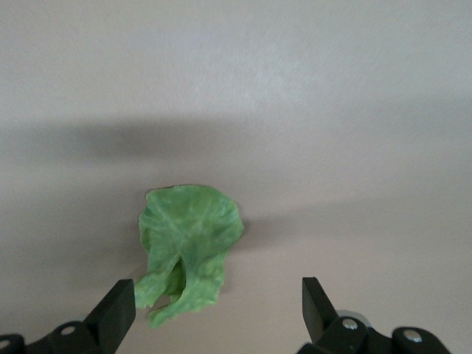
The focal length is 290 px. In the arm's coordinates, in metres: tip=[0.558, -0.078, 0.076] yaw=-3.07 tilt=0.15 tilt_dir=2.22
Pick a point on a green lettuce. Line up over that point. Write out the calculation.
Green lettuce: at (190, 224)
Going straight down, the gripper lands at: (216, 226)
Offset right in the picture ≈ -0.021 m
Offset up in the picture ≈ 0.003 m
Picture right, in the arm's axes = (cos(yaw), sin(yaw)) = (cos(-3.07), sin(-3.07)) = (-0.997, -0.072)
Picture up, in the arm's axes = (-sin(yaw), cos(yaw)) = (0.072, -0.997)
Move = offset right * picture right + offset up * picture up = -0.021 * (-0.997, -0.072) + 0.003 * (0.072, -0.997) = (0.021, -0.001) m
Target = tip + move = (0.558, -0.078) + (0.021, -0.001) = (0.579, -0.079) m
Length of the move = sqrt(0.021^2 + (-0.001)^2) = 0.021 m
Lined up before the move (within 0.02 m)? 0.021 >= 0.02, so no
